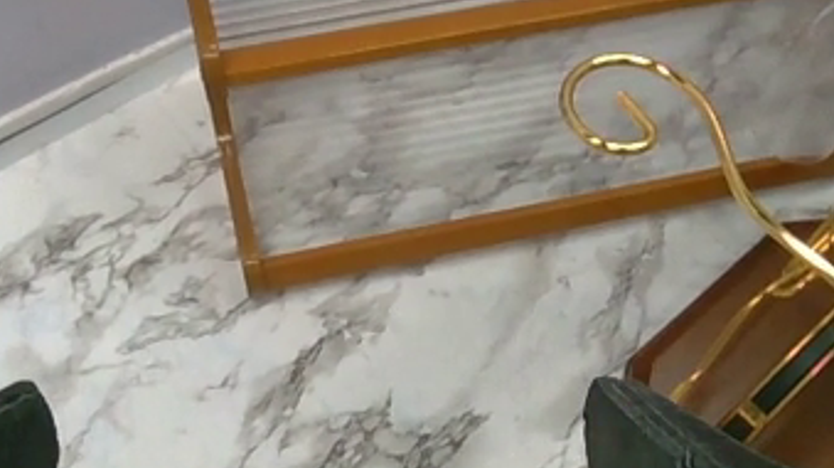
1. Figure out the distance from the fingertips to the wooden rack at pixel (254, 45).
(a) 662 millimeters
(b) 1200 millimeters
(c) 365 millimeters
c
